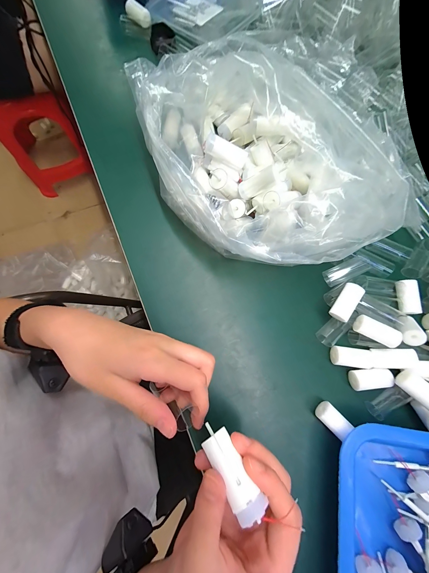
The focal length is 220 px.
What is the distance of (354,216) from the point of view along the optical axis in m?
0.217

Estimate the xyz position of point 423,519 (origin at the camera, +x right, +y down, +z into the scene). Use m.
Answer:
(0.194, 0.216, 0.206)

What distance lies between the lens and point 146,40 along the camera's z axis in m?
0.357

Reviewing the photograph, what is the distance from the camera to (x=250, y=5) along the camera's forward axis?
1.143ft

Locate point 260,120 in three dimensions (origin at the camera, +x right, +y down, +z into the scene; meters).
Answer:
(0.055, -0.198, 0.266)

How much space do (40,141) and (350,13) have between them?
1445 millimetres

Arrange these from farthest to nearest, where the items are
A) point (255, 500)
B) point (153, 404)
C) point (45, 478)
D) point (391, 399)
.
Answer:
1. point (391, 399)
2. point (45, 478)
3. point (153, 404)
4. point (255, 500)

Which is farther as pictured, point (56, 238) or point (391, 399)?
point (56, 238)

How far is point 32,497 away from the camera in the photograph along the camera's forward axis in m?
0.197

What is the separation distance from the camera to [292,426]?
0.244 m

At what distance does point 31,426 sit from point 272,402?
10.02 inches

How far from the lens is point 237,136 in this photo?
0.287 m

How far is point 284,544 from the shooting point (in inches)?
5.24

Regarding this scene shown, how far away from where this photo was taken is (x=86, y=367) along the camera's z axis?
0.562 ft

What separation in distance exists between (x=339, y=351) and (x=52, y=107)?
1.116m

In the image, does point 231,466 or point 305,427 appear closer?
point 231,466

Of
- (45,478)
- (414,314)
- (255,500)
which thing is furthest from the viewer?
(414,314)

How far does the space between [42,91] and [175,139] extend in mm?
816

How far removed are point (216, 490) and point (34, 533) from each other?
17.6 cm

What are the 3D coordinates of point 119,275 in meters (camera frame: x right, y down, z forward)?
(-0.366, -0.041, 0.857)

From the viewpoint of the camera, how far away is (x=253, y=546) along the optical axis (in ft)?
0.468

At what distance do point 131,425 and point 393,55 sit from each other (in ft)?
2.365

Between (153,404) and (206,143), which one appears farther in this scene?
(206,143)
